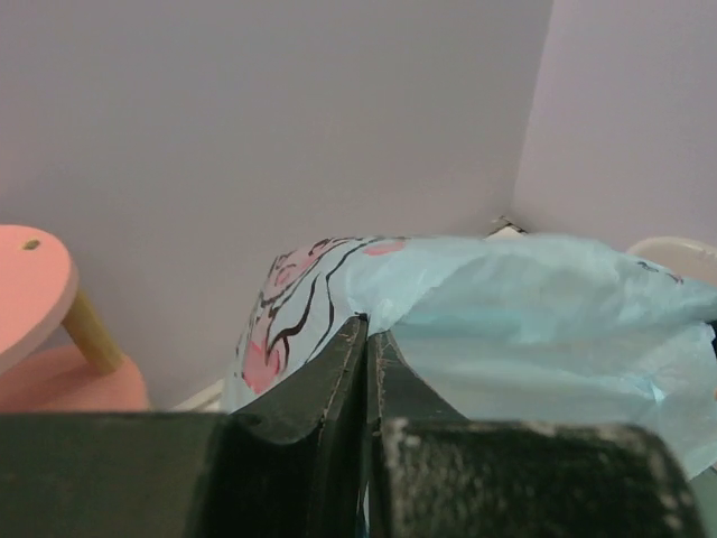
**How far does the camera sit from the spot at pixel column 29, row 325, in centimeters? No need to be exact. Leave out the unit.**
35

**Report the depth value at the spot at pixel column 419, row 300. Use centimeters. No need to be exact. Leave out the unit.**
15

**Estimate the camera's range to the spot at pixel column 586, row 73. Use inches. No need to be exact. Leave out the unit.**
30

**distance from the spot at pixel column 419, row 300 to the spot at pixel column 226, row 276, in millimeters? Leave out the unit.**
546

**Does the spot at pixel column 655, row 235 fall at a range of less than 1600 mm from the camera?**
Yes

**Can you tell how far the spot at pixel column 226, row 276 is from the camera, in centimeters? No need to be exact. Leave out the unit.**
66

